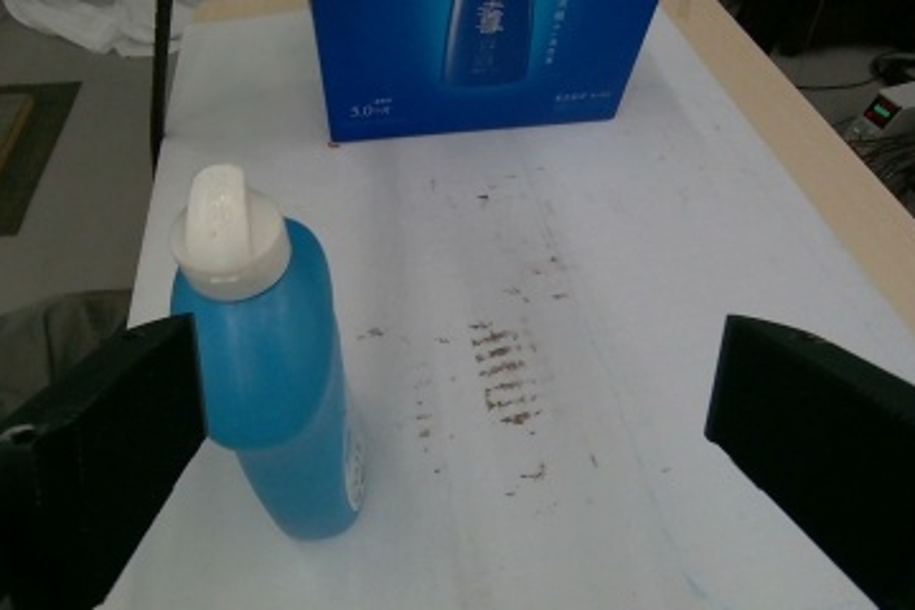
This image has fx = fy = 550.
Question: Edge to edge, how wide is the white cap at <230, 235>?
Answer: about 34mm

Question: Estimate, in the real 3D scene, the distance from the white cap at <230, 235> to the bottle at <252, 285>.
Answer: about 16mm

